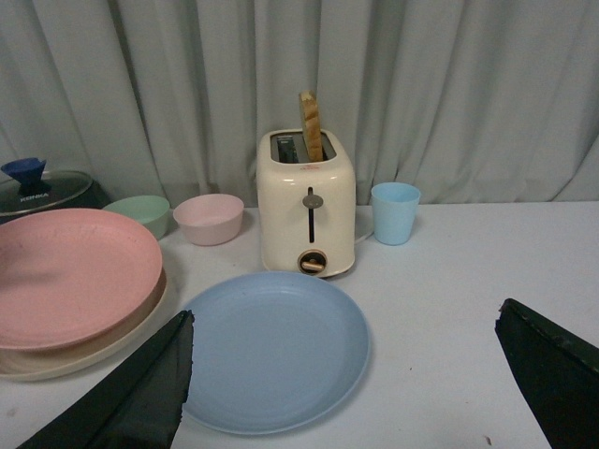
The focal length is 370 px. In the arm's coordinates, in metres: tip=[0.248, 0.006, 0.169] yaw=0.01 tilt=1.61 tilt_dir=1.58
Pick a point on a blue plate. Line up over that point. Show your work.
Blue plate: pixel (270, 347)
Spot straight below the gripper: below the picture
Gap right in the picture ≈ -0.049 m
Gap up in the picture ≈ 0.233 m
Picture right, in the arm's axes = (cos(yaw), sin(yaw)) = (cos(0.01), sin(0.01)) = (1.000, 0.010)
Picture up, in the arm's axes = (-sin(yaw), cos(yaw)) = (-0.010, 1.000)
Move = gap right · picture right + gap up · picture up = -0.049 · (1.000, 0.010) + 0.233 · (-0.010, 1.000) = (-0.051, 0.233) m
New position = tip + move = (0.248, 0.006) + (-0.051, 0.233) = (0.197, 0.239) m
Distance to move = √((-0.051)² + 0.233²) = 0.239 m
Lined up to begin with (within 0.02 m)? 0.239 ≥ 0.02, so no
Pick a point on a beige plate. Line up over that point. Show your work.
Beige plate: pixel (84, 351)
Spot straight below the gripper: below the picture
Gap right in the picture ≈ -0.250 m
Gap up in the picture ≈ 0.217 m
Picture right, in the arm's axes = (cos(yaw), sin(yaw)) = (cos(0.01), sin(0.01)) = (1.000, 0.010)
Picture up, in the arm's axes = (-sin(yaw), cos(yaw)) = (-0.010, 1.000)
Move = gap right · picture right + gap up · picture up = -0.250 · (1.000, 0.010) + 0.217 · (-0.010, 1.000) = (-0.252, 0.214) m
New position = tip + move = (0.248, 0.006) + (-0.252, 0.214) = (-0.004, 0.220) m
Distance to move = √((-0.252)² + 0.214²) = 0.331 m
Lined up to begin with (within 0.02 m)? 0.331 ≥ 0.02, so no
